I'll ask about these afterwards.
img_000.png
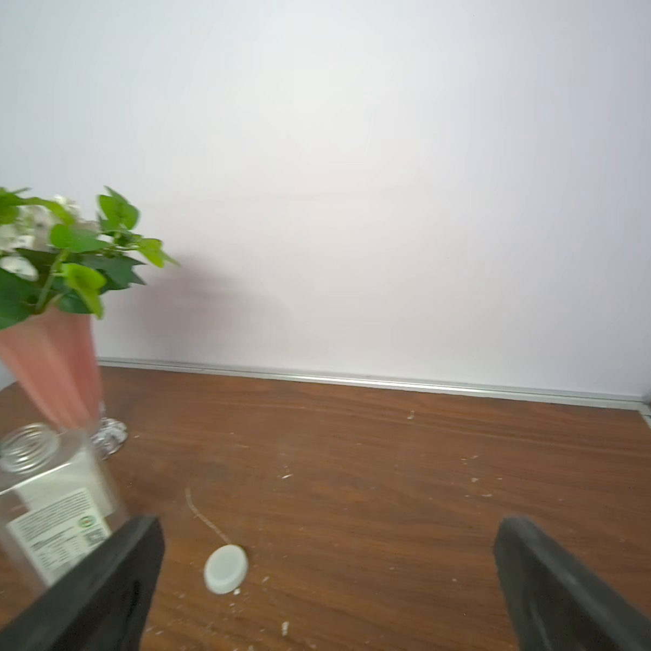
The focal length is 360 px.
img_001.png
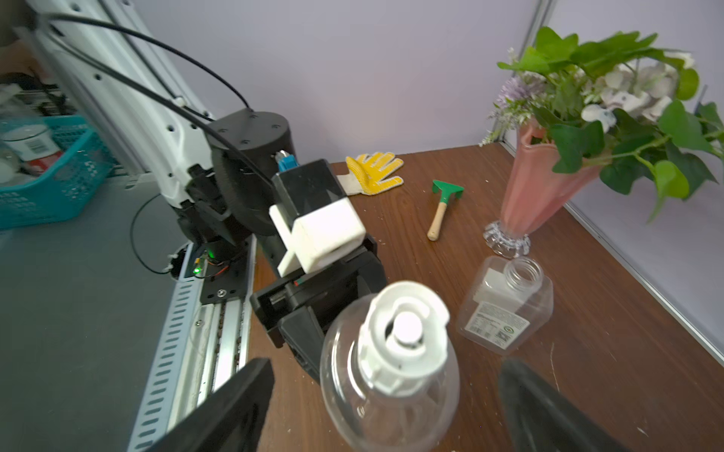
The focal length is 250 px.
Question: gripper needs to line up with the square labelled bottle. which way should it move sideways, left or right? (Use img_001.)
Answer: right

